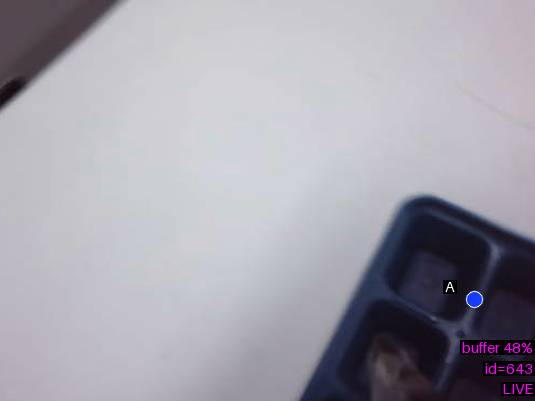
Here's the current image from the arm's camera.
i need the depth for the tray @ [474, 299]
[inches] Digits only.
6.5

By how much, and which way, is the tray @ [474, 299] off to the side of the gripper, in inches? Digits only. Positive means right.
+3.6

